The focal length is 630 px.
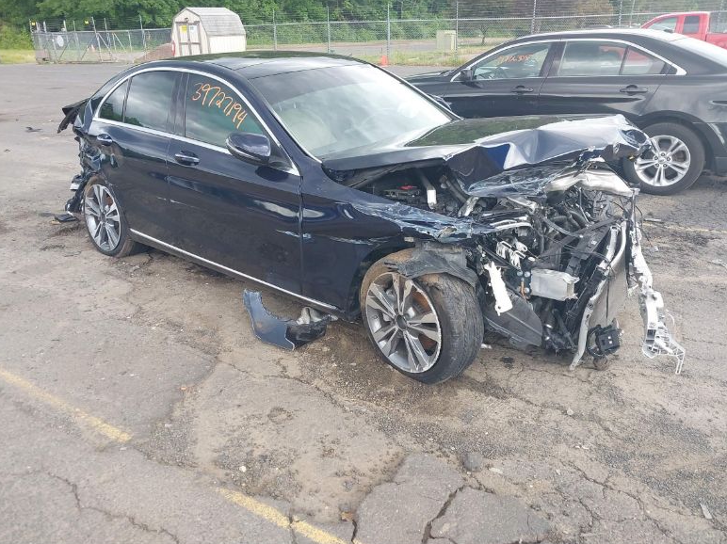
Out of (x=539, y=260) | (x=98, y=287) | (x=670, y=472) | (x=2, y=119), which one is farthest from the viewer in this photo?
(x=2, y=119)

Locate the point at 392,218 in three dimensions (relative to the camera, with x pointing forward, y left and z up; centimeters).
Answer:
(362, -17, 31)

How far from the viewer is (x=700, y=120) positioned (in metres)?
6.94

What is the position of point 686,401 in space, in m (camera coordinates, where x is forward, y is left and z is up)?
(3.58, -1.83, -0.74)

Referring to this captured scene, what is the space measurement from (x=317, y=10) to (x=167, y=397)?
53.5 m

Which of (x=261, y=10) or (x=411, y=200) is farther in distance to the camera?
(x=261, y=10)

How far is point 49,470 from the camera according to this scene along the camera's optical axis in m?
3.15

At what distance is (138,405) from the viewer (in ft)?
12.1

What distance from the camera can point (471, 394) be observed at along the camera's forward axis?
146 inches

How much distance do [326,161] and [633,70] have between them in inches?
200

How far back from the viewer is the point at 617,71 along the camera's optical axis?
24.5 ft

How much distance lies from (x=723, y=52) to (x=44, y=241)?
7.94 metres

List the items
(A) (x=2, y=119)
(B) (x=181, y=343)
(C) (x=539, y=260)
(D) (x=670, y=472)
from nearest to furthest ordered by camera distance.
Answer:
1. (D) (x=670, y=472)
2. (C) (x=539, y=260)
3. (B) (x=181, y=343)
4. (A) (x=2, y=119)

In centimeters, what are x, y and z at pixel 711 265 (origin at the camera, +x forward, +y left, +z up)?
(542, -300, 5)

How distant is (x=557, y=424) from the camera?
3.42 m

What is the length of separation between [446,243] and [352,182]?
2.47ft

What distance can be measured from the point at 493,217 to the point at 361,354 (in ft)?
4.15

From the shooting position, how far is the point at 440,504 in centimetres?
288

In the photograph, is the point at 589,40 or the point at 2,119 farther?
the point at 2,119

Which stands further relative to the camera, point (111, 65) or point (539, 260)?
point (111, 65)

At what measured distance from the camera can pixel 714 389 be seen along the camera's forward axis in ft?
12.1

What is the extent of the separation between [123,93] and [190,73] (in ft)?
3.41

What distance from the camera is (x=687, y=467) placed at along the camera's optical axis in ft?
10.1
